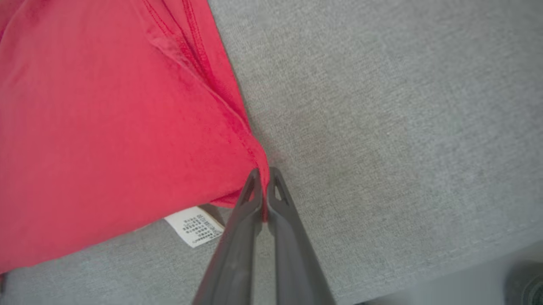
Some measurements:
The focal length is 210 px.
[INFO] estimated width of the white care label @ (x=194, y=225): 1.2 in
